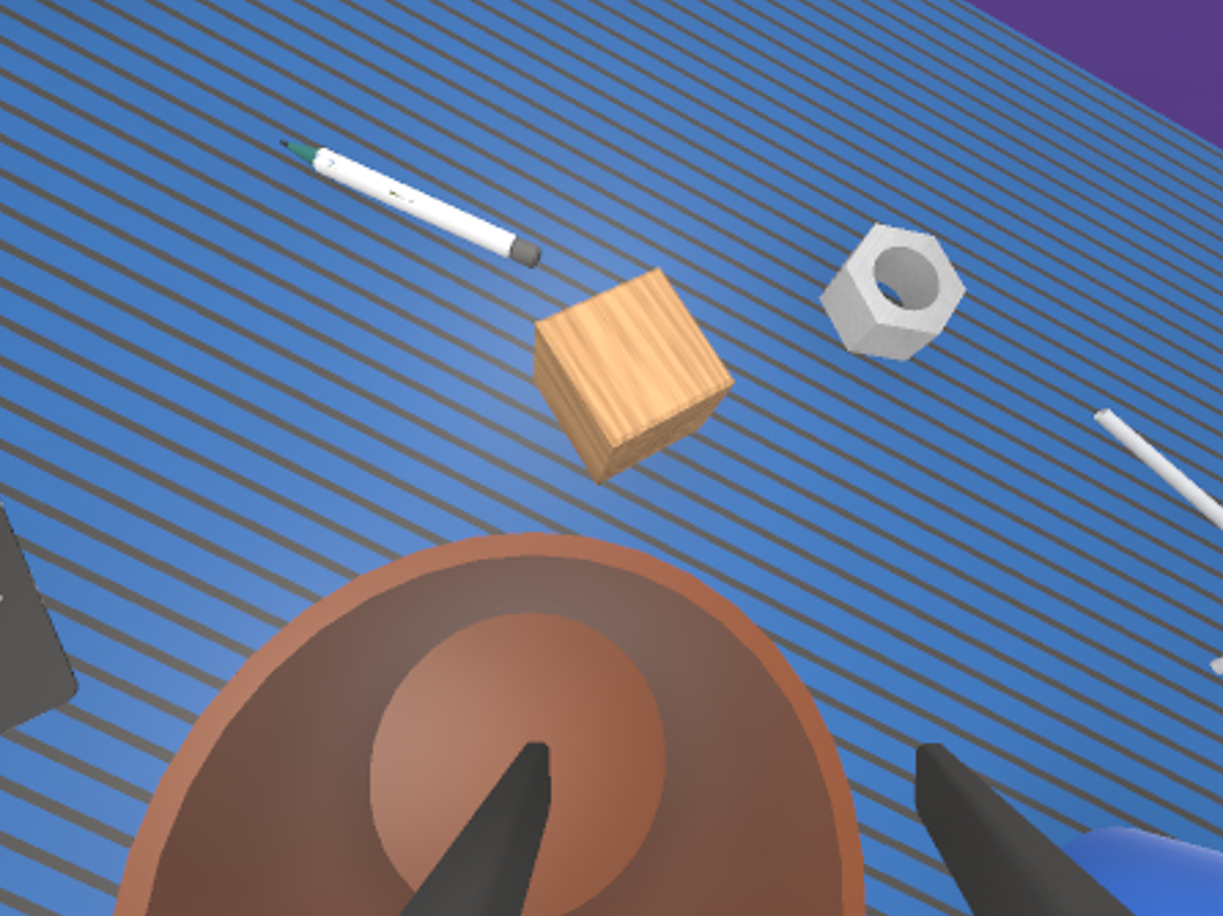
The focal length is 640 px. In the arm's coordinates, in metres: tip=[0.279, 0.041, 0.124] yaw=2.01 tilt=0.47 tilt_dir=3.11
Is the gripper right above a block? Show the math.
Block: pixel (626, 374)
Where the gripper would land: (654, 732)
Gap right in the image ≈ -0.015 m
Gap up in the image ≈ 0.091 m
Image right, in the arm's axes = (cos(yaw), sin(yaw)) = (cos(2.01), sin(2.01)) = (-0.425, 0.905)
Image up, in the arm's axes = (-sin(yaw), cos(yaw)) = (-0.905, -0.425)
Move = gap right · image right + gap up · image up = -0.015 · (-0.425, 0.905) + 0.091 · (-0.905, -0.425) = (-0.076, -0.052) m
Target = tip + move = (0.279, 0.041) + (-0.076, -0.052) = (0.203, -0.011) m
Distance to move = √((-0.076)² + (-0.052)²) = 0.092 m
Lined up (within 0.02 m)? 0.092 ≥ 0.02, so no
